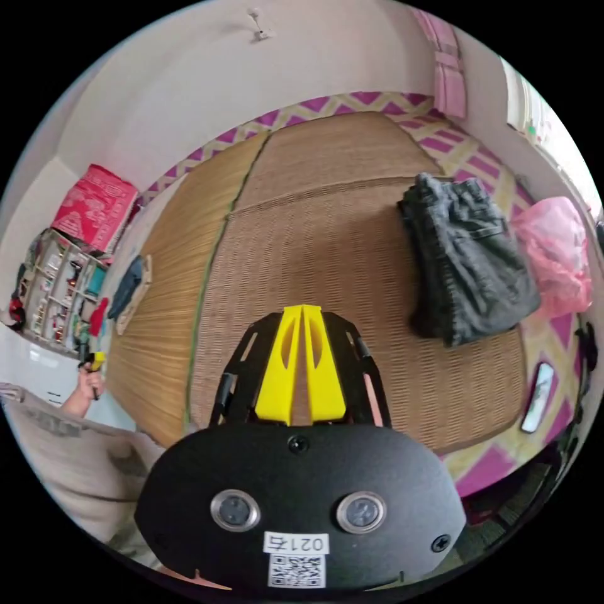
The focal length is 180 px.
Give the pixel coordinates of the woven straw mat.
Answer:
(327, 251)

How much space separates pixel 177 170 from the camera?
3.892ft

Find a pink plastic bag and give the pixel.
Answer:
(557, 251)

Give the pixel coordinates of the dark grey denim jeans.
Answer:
(469, 251)
